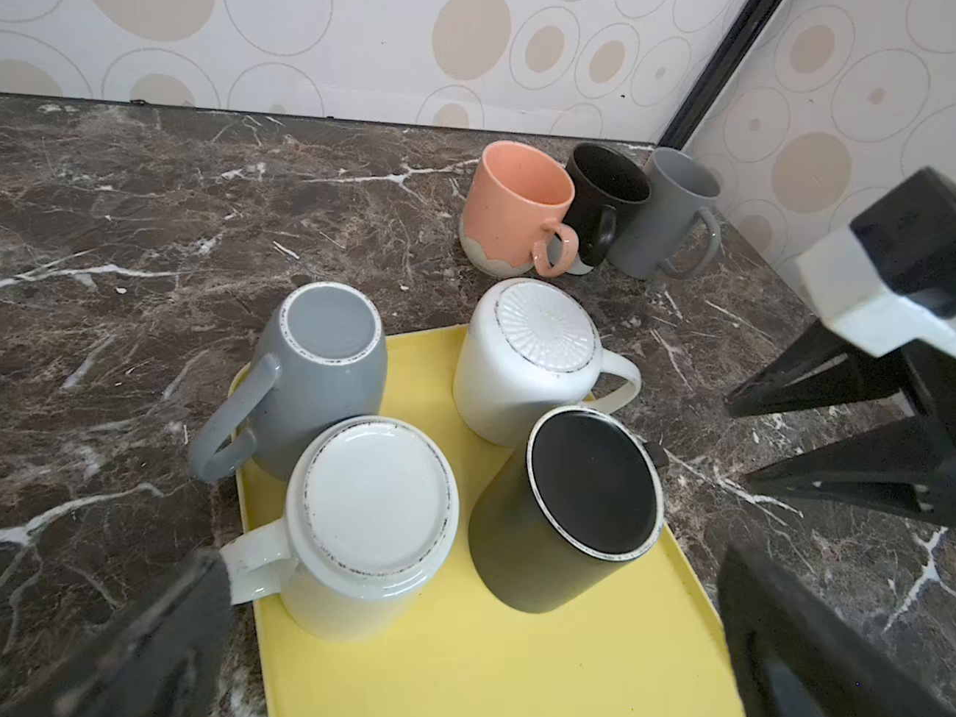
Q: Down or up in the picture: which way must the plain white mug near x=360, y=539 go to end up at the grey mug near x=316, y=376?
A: Up.
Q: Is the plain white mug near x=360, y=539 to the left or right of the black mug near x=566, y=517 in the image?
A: Left.
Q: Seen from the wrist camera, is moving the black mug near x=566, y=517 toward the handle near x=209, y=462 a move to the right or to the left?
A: Left.
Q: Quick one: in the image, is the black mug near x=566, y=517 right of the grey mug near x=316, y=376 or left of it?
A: Right.
